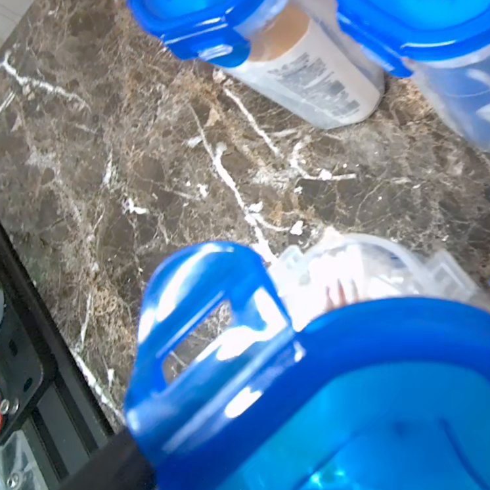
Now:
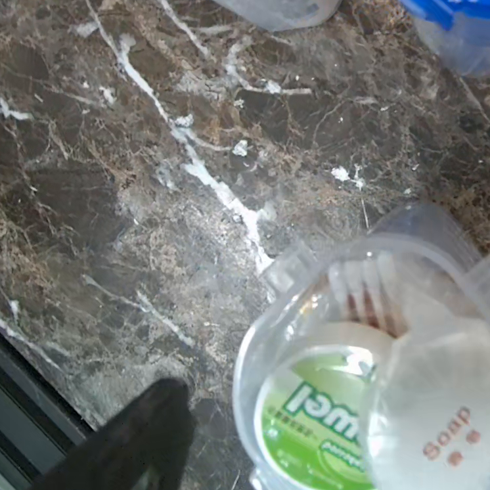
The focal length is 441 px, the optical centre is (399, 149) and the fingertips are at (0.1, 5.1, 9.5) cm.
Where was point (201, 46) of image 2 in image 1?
[273, 146]
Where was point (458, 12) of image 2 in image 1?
[405, 57]
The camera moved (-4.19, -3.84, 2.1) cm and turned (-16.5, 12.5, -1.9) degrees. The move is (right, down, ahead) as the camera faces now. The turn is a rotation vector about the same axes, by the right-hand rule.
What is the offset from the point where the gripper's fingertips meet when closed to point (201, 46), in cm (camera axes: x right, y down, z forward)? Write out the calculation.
In image 1: (273, 146)
Lens distortion: small
With the camera's turn undone = (273, 146) rotated by (16.5, -12.5, 1.9) degrees = (152, 1)
Parallax in x = 152 − 201 = -49 px
Pixels from centre = 152 − 399 = -247 px
Depth = (focal length × move right − pixels from centre × move ahead) / parallax = (441 × (-4.19) − (-247) × 2.1) / (-49) = (-1847.79 − (-518.7)) / (-49) = -1329.09 / (-49) = 27.1 cm
Right of the camera ≈ -12.2 cm
Down from the camera ≈ -5.9 cm
From the fingertips = (right, down, depth) − fingertips = (-12.2, -5.9, 27.1) − (0.1, 5.1, 9.5) = (-12.3, -11.0, 17.6) cm
Between the fingers? no
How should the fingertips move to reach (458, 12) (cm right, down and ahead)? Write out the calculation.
In image 1: (405, 57)
Lens distortion: small
With the camera's turn undone = (405, 57) rotated by (16.5, -12.5, 1.9) degrees = (308, -94)
Parallax in x = 308 − 458 = -150 px
Pixels from centre = 308 − 399 = -91 px
Depth = (focal length × move right − pixels from centre × move ahead) / parallax = (441 × (-4.19) − (-91) × 2.1) / (-150) = (-1847.79 − (-191.1)) / (-150) = -1656.69 / (-150) = 11.0 cm
Right of the camera ≈ 1.5 cm
Down from the camera ≈ -3.2 cm
From the fingertips = (right, down, depth) − fingertips = (1.5, -3.2, 11.0) − (0.1, 5.1, 9.5) = (1.4, -8.3, 1.5) cm
Between the fingers? no
